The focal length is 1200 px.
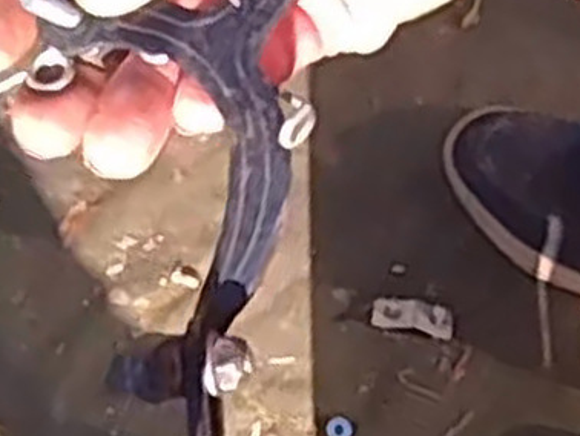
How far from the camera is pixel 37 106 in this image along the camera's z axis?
0.263 metres

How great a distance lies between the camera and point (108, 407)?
778 mm

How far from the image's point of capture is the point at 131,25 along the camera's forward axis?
26.1 cm

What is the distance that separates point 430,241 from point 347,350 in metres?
0.092

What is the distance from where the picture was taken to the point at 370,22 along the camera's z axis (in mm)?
299

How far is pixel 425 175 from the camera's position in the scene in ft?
2.668

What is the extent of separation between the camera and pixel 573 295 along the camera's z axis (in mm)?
780

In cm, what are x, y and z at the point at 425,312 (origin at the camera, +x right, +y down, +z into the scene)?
(8.7, 6.0, 78.7)

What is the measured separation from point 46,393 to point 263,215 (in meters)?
0.565

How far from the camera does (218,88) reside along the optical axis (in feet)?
0.844

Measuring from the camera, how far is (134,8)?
0.261 meters

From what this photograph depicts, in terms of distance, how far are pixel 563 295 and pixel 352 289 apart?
135 mm

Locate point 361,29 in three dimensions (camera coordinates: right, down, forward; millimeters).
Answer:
(18, -47, 300)

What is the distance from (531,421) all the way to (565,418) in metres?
0.020

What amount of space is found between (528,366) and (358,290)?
0.384ft

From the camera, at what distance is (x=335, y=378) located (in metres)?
0.780

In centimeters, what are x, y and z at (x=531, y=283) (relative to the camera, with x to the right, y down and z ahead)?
(15.5, 4.1, 78.8)
